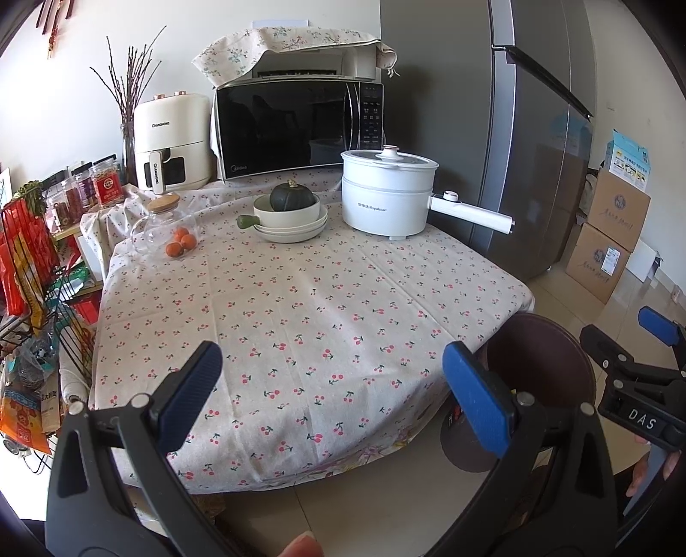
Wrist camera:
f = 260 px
What depth would a depth sensor at the camera report for the cherry-print tablecloth at (300, 291)? Roughly is fine. Answer: ~44 centimeters
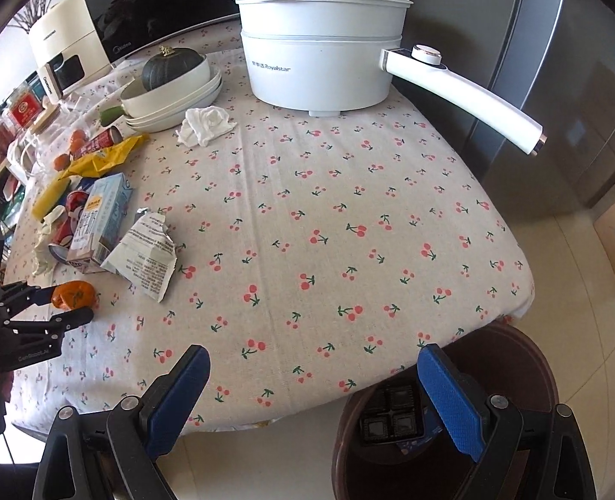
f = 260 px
What depth would a depth sensor at the camera report for the bench at (356, 229)? Roughly is fine. Answer: ~23 centimeters
